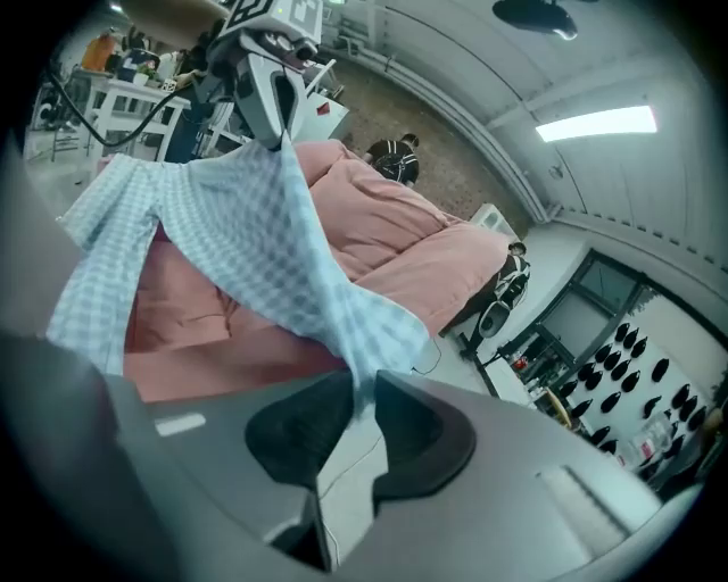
I want to know how far the point at (352, 126) is from the camera. Report lengths in feet.
=> 6.2 ft
I want to know how far the point at (445, 343) is from the camera. Report lengths in feet.
=> 6.7 ft
I want to know how far the point at (402, 151) is from the camera. Report lengths in feet.
=> 4.3 ft
I want to know how far the point at (445, 222) is from the camera. Report lengths in feet.
=> 1.1 ft
I want to know how far the point at (468, 343) is from the camera. Report lengths in feet.
=> 7.9 ft
I want to know how far the point at (452, 149) is from the camera. Report lengths in feet.
=> 6.5 ft
